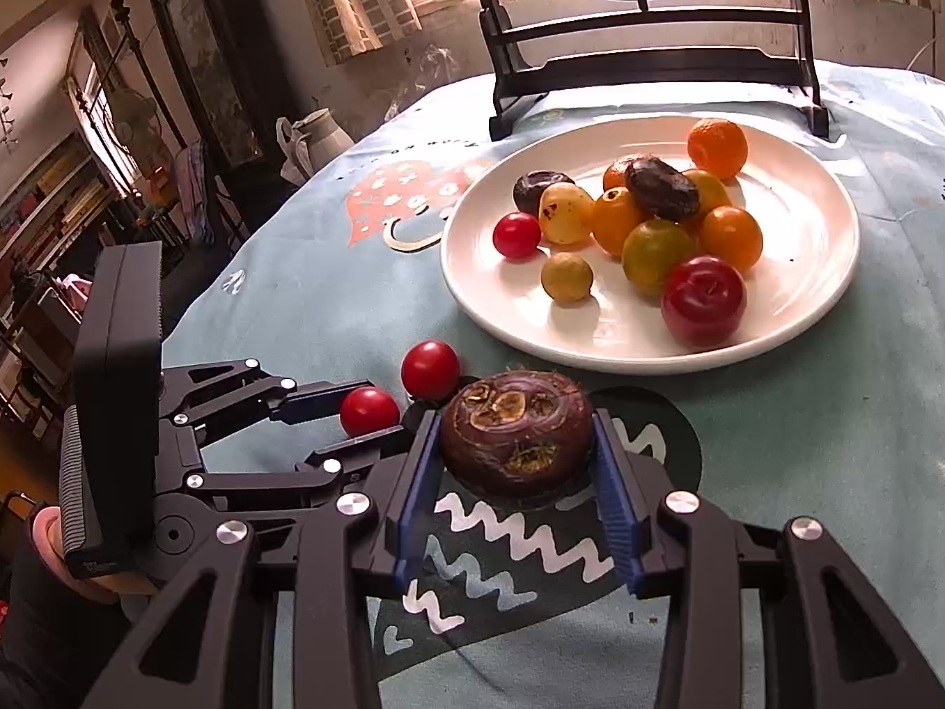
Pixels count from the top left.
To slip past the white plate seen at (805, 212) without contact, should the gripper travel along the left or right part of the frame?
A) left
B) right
A
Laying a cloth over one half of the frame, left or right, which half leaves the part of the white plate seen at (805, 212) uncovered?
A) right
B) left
B
